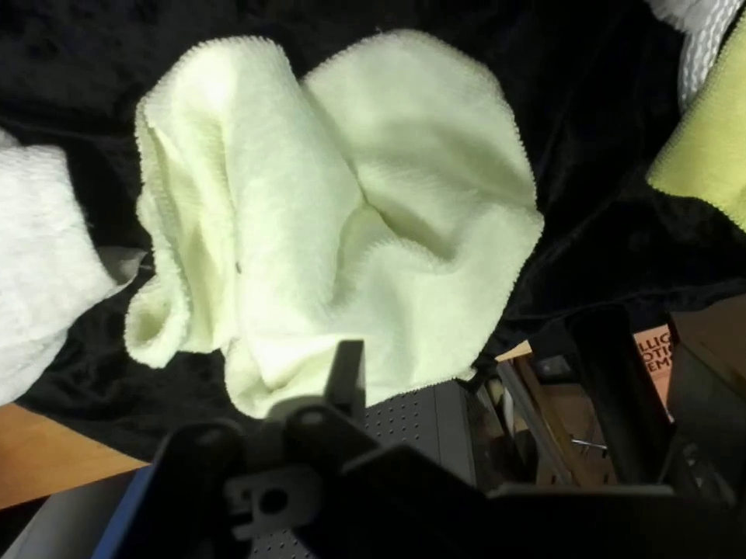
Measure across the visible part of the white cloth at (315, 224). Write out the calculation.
Real size ≈ 15.0 cm
Endpoints: (148, 231), (540, 215)
Apparent size = sqrt((540 - 148)^2 + (231 - 215)^2) = 392 px
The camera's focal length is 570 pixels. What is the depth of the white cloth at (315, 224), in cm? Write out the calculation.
Depth = focal length * real size / apparent size = 570 * 15.0 / 392 = 21.8 cm
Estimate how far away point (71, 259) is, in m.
0.234
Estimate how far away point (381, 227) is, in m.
0.221
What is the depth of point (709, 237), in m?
0.279
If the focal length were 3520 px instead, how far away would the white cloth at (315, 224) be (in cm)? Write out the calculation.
Depth = focal length * real size / apparent size = 3520 * 15.0 / 392 = 134.7 cm
